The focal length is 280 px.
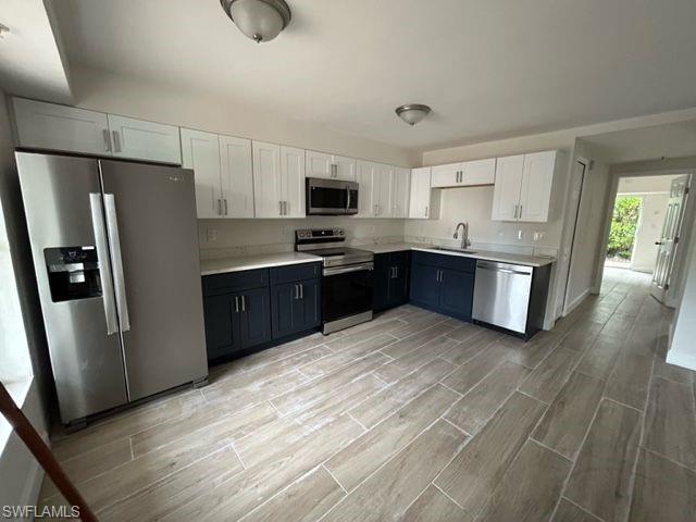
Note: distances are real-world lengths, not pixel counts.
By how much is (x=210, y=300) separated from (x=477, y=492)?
2.37 meters

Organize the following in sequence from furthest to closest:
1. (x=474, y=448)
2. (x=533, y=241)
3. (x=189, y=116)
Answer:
(x=533, y=241), (x=189, y=116), (x=474, y=448)

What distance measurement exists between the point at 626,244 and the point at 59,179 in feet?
39.5

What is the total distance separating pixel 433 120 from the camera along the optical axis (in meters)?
3.20

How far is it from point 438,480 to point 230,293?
2.15 metres

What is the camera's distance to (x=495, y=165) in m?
3.71

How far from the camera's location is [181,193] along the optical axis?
2.12 m

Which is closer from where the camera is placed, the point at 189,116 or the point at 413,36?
the point at 413,36

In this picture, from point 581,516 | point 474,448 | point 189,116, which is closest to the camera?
point 581,516

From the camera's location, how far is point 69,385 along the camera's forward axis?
188 cm

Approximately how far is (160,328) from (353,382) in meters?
1.61

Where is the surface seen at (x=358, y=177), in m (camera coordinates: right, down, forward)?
(0.14, -1.16, 3.96)

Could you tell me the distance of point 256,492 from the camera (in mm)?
1549

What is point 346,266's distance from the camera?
346 centimetres

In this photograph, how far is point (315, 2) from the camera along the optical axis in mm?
1453

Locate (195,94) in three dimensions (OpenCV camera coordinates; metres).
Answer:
(-1.42, -1.56, 2.65)

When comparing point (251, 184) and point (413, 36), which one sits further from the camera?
point (251, 184)

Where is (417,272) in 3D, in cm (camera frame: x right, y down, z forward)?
(106, 18, 438)

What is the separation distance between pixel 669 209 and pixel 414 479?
682cm

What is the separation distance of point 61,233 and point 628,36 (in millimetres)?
3545

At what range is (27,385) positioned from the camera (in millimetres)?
1673

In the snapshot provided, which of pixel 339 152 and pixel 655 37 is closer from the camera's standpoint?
pixel 655 37

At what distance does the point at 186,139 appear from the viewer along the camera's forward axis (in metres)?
2.58
